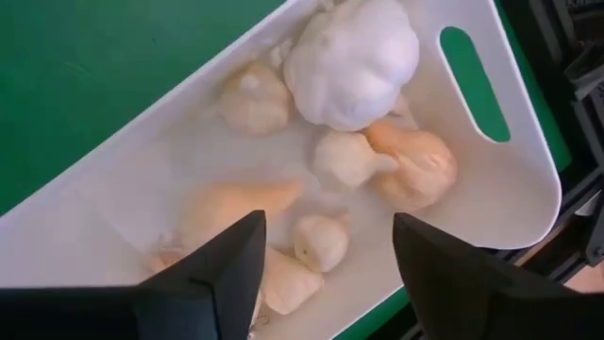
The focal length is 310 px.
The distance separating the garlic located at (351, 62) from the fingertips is 2.6 inches.
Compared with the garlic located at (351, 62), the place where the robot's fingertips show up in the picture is lower.
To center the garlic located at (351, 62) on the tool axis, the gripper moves 0.4 inches to the right and 2.1 inches up.
